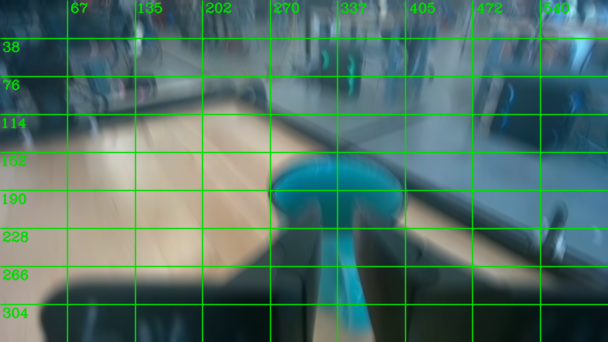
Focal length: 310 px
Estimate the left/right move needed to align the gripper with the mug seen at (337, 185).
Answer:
0.9 in right.
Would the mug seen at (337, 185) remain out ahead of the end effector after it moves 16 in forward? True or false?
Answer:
False.
